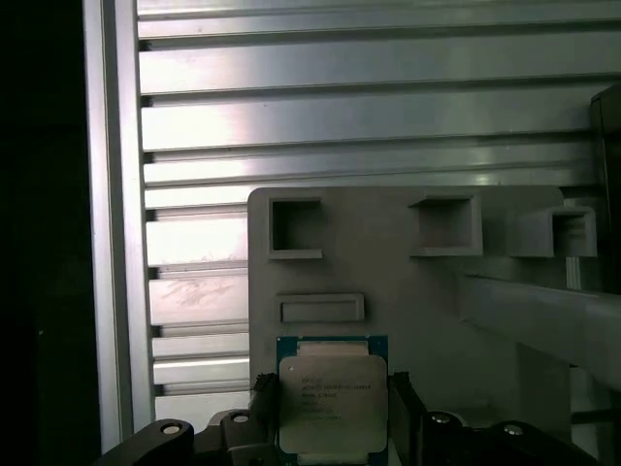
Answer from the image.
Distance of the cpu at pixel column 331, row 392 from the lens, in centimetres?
15.0 centimeters.

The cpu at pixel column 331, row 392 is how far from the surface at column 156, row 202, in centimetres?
18.3 centimeters.

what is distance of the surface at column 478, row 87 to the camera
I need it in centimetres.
27.1 centimeters.

